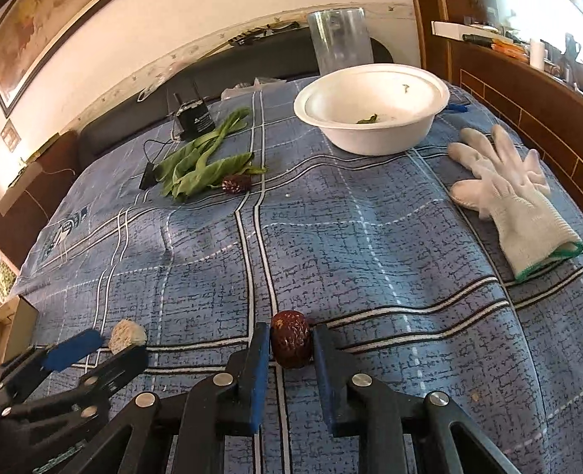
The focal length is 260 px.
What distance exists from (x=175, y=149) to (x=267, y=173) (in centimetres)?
22.4

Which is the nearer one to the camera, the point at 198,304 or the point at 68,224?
the point at 198,304

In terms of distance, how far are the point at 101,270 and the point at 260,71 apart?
1.095 m

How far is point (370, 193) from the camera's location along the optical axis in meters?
0.189

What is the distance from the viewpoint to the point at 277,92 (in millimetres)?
423

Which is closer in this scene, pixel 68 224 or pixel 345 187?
pixel 345 187

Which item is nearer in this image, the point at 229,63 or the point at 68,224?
the point at 68,224

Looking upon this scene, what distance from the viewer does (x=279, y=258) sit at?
0.155 meters

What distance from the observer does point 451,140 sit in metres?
0.217

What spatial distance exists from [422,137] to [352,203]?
10.3 centimetres

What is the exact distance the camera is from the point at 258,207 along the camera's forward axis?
18.5 cm

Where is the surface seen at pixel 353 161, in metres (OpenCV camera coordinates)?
(0.055, -0.069, 0.220)

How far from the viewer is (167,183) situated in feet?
0.936

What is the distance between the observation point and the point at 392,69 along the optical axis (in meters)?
0.228

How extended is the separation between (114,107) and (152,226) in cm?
159.2

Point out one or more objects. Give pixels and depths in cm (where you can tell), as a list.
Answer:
- blue plaid cloth (375,268): 13.7 cm
- green cuff (553,257)
- white round bowl (430,101): 18.5 cm
- clear plastic cylinder (340,34)

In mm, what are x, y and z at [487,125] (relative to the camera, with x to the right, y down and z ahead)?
(223, -135, 211)

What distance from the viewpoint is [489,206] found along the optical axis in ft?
0.436
